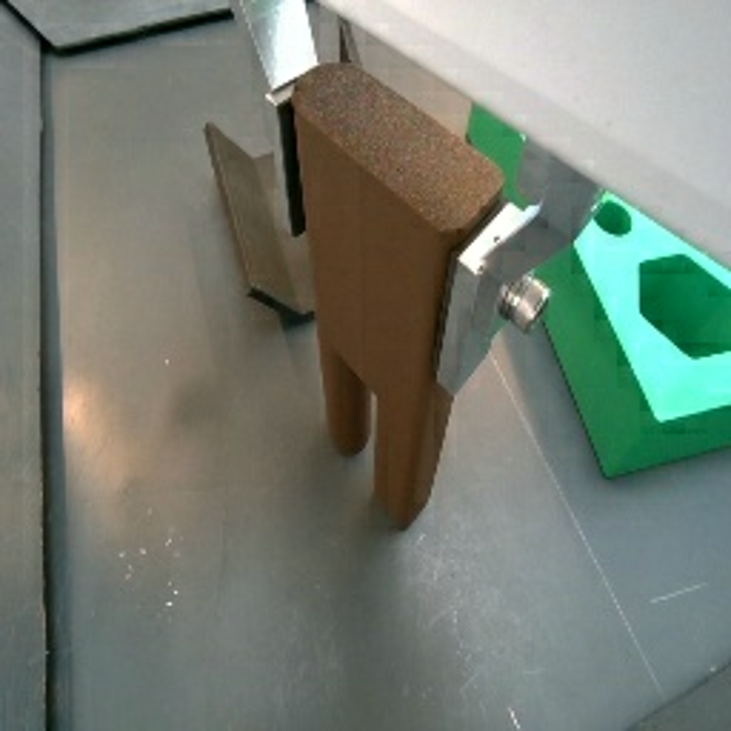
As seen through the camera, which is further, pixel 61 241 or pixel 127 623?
pixel 61 241

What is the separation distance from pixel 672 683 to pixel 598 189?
0.648 feet

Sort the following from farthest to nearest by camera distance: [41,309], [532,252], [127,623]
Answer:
[41,309]
[127,623]
[532,252]

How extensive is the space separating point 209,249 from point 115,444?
0.374 feet

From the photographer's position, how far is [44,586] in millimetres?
205

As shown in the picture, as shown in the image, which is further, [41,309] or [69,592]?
[41,309]

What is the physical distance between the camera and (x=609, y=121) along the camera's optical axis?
0.06 meters

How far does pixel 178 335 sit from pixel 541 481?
0.22 m

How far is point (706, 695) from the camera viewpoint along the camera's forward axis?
0.615 ft

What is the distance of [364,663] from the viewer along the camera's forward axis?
201 mm

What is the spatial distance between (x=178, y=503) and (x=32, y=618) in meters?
0.07

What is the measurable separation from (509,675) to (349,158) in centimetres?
18.2

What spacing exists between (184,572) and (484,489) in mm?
155

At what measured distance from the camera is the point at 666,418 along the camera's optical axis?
0.645 feet

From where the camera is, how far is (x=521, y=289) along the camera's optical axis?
0.11 metres

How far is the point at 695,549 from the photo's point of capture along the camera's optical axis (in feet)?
0.73

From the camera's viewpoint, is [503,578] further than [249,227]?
No

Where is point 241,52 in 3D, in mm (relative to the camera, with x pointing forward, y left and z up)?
(402, 106, 213)

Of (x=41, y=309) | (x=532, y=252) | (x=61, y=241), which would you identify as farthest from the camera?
(x=61, y=241)

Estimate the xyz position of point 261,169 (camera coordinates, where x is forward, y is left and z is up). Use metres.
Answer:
(0.327, 0.071, 0.108)

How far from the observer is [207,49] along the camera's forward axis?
0.40 metres

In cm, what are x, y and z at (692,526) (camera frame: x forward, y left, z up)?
(22.7, -17.3, -6.3)

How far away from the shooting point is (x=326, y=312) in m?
0.17
